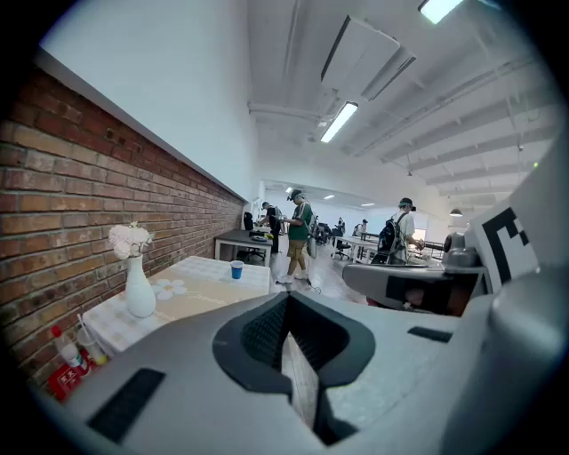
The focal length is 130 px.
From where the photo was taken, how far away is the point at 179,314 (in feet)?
1.130

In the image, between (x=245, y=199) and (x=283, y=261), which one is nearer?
(x=245, y=199)

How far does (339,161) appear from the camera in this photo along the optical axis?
144.32 inches

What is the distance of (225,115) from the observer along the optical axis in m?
1.049

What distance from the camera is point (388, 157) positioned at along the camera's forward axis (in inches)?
138.47

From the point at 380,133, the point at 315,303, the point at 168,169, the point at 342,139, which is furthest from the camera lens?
the point at 342,139

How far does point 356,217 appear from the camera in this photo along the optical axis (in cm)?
499.0

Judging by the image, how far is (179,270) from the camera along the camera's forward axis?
0.630 m

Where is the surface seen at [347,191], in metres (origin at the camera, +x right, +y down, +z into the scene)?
(1.899, -1.051, 3.841)

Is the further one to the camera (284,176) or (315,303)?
(284,176)

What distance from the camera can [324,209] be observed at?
5108 millimetres

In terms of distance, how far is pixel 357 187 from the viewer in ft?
12.682

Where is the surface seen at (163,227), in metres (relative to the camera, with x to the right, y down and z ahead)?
(-0.830, 0.014, 0.739)

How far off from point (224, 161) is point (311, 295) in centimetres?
163.4

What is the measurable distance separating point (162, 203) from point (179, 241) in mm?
369

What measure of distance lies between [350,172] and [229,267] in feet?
13.892

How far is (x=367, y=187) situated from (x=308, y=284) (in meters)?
3.590

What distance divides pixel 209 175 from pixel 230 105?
81.1cm

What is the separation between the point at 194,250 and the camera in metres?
1.205

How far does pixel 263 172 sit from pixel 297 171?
3.061 ft

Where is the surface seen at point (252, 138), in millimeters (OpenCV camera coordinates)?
(-651, -1749, 2375)

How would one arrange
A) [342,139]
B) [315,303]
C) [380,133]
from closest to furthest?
[315,303] → [380,133] → [342,139]

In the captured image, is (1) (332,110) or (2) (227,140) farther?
(1) (332,110)
